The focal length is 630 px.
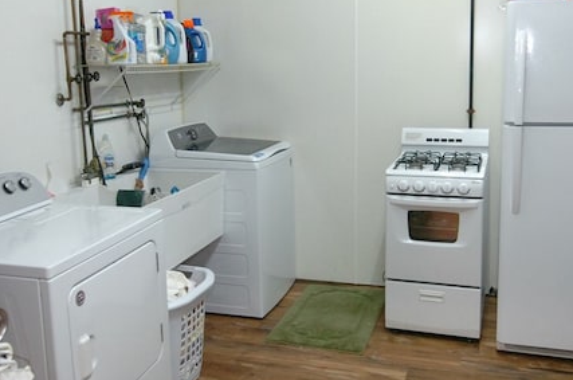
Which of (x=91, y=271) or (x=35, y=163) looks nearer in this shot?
(x=91, y=271)

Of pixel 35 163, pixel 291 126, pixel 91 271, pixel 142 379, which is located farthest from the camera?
pixel 291 126

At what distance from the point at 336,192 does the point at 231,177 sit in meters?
0.77

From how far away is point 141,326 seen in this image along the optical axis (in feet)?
7.21

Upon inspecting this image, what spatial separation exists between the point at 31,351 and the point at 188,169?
1.71 m

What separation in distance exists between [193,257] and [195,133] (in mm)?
719

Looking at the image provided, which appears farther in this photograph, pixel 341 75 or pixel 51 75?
pixel 341 75

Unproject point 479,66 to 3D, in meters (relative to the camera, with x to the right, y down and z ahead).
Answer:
(1.06, -0.68, 3.44)

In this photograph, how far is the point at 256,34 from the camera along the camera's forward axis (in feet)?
12.3

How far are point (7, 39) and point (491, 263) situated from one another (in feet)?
9.05

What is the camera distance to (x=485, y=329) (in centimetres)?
327

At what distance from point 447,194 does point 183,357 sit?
1.42 m

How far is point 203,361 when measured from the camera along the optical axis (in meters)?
2.98

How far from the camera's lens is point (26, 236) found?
1982 millimetres

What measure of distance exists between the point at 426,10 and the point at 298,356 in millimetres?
1983

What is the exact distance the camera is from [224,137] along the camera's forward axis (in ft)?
12.7

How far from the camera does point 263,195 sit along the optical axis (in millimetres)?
3364

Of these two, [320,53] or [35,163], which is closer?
[35,163]

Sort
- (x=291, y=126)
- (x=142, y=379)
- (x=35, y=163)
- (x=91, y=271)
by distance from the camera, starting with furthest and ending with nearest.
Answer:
(x=291, y=126), (x=35, y=163), (x=142, y=379), (x=91, y=271)

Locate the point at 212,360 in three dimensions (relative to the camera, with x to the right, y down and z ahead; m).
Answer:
(-0.35, 0.80, 2.99)

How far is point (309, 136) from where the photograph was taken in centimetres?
379

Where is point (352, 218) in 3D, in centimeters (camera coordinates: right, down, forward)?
(40, 17, 382)

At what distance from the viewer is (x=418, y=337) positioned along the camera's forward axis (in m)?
3.19
